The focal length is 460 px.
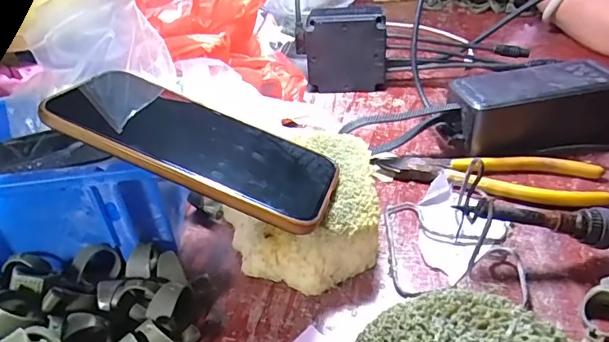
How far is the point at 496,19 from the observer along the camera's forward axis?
2.004 ft

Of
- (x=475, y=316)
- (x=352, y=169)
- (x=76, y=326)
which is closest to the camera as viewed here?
(x=475, y=316)

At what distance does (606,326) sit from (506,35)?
0.428 meters

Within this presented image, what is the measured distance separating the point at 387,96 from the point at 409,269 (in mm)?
234

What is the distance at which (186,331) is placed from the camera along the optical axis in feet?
0.807

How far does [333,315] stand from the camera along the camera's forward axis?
0.256 metres

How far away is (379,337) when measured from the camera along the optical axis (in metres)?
0.192

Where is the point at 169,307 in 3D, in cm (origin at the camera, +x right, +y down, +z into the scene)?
(-7.1, 7.1, 24.1)

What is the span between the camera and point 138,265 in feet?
0.898

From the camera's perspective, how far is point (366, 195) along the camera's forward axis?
273 millimetres

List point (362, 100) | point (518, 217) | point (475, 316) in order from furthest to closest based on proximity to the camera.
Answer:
point (362, 100), point (518, 217), point (475, 316)

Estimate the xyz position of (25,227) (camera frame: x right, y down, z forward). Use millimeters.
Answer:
(-169, 34, 278)

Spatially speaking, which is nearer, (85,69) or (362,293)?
(362,293)

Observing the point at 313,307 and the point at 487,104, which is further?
the point at 487,104

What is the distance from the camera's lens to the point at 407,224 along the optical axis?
31.3cm

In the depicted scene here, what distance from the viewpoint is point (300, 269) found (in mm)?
262

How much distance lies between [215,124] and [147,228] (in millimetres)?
76

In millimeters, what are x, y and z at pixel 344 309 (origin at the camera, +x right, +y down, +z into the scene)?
(23, 78, 258)

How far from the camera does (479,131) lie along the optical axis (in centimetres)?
34.9

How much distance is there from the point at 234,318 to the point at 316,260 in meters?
0.056

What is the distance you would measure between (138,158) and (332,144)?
134 millimetres

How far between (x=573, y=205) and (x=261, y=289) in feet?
0.702

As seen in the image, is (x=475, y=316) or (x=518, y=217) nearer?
(x=475, y=316)
